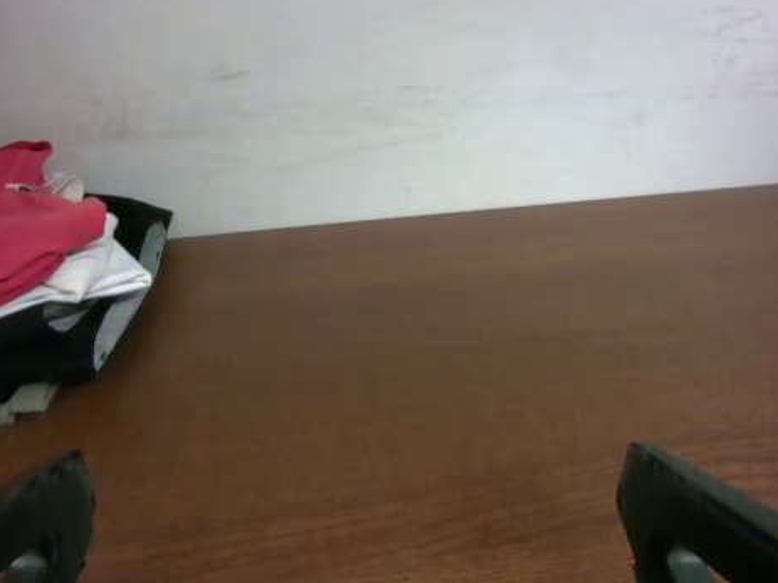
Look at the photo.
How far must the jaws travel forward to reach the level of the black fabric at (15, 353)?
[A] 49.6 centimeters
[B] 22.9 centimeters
B
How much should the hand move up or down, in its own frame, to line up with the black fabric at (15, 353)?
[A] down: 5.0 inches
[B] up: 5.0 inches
A
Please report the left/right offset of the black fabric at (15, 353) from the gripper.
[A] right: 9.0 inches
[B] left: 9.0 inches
B
